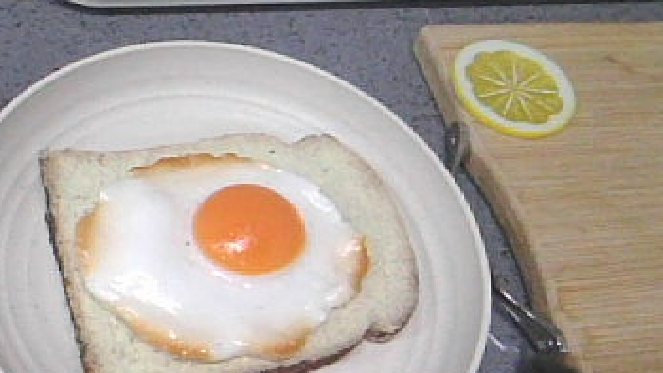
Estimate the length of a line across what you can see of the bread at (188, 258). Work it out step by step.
True size ~ 13.4 cm
Edges: (65, 289), (396, 207)
Apparent size = sqrt((396 - 65)**2 + (289 - 207)**2) = 341 px
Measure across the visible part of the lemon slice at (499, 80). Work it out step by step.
True size ~ 6.0 cm
Edges: (455, 58), (571, 117)
Apparent size = sqrt((571 - 455)**2 + (117 - 58)**2) = 130 px
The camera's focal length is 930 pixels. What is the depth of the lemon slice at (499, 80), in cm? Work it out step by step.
Distance = focal length * true size / apparent size = 930 * 6.0 / 130 = 42.9 cm
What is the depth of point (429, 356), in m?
0.341
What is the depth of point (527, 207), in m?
0.389
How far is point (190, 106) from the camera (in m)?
0.395
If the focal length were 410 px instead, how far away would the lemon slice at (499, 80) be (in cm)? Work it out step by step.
Distance = focal length * true size / apparent size = 410 * 6.0 / 130 = 18.9 cm
